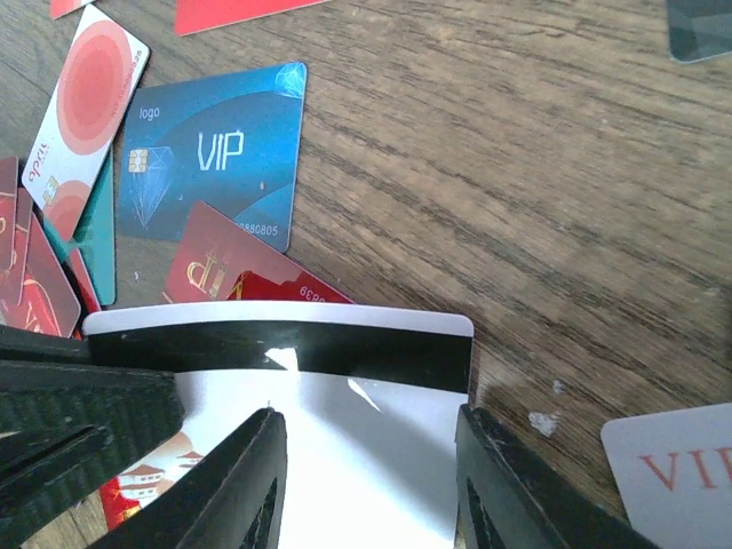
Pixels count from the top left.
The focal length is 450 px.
1. Is more or less of the red VIP card at (217, 251) found on the photo's right half than on its left half?
a. more
b. less
b
2. Fill the blank with right or left so the sentence is correct for the camera view: 'The gripper is not to the ___ of the red VIP card at (217, 251).'
a. right
b. left
b
3. If the blue VIP card at (214, 140) is the target, is a leftward correction in the camera view the wrong move?
a. no
b. yes
a
